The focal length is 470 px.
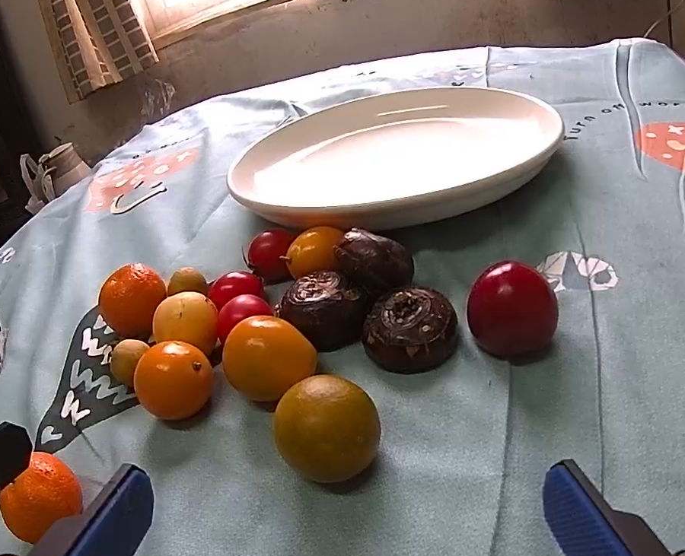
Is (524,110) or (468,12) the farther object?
(468,12)

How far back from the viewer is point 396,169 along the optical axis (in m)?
0.349

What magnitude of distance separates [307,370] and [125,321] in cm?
13.8

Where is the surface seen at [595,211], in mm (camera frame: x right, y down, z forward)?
(146, -42, 243)

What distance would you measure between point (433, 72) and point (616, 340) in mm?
462

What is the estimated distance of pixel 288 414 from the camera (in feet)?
0.521

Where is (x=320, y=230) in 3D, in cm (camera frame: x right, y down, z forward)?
(-1.2, -2.6, 25.7)

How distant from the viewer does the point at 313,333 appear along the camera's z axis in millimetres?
215

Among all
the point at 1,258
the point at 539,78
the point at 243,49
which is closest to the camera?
the point at 539,78

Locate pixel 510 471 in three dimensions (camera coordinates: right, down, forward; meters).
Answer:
(0.057, 0.065, 0.142)

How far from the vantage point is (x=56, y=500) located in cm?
15.7

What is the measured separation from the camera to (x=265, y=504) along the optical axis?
16.0 centimetres

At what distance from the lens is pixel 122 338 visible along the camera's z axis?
27.7cm

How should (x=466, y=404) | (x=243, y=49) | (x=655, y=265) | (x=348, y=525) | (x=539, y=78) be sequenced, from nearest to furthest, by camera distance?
(x=348, y=525), (x=466, y=404), (x=655, y=265), (x=539, y=78), (x=243, y=49)

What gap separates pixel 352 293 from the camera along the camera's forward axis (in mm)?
222

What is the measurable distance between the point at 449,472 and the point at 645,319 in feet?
0.357

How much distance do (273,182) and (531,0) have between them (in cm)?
95.4

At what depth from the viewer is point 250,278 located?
255 mm

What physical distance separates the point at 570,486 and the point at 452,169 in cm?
27.3

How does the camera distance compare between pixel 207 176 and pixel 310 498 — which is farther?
pixel 207 176

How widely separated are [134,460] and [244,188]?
0.692 feet

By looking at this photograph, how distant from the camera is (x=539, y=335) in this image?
0.574 feet

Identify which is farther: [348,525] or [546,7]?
[546,7]
